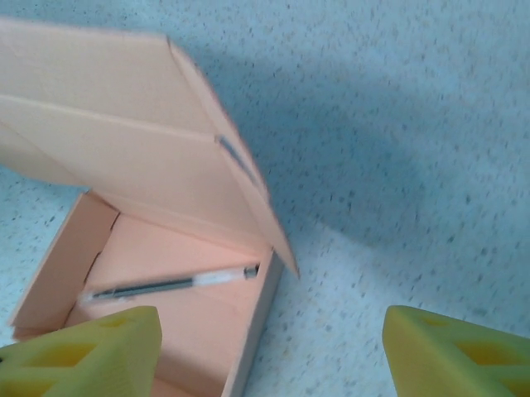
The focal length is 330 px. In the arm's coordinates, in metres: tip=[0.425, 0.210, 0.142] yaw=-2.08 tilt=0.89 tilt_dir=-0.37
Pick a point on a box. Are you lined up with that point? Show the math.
Box: pixel (111, 112)
Spot straight below the gripper: (304, 334)
Gap right in the picture ≈ -0.052 m
Gap up in the picture ≈ 0.068 m
Picture right, in the arm's axes = (cos(yaw), sin(yaw)) = (cos(-2.08), sin(-2.08)) = (-0.487, -0.873)
Picture up, in the arm's axes = (-sin(yaw), cos(yaw)) = (0.873, -0.487)
Move = gap right × picture right + gap up × picture up = -0.052 × (-0.487, -0.873) + 0.068 × (0.873, -0.487) = (0.085, 0.012) m
Target = tip + move = (0.425, 0.210) + (0.085, 0.012) = (0.510, 0.222) m
Distance to move = √(0.085² + 0.012²) = 0.086 m
Lined up (within 0.02 m)? 0.086 ≥ 0.02, so no
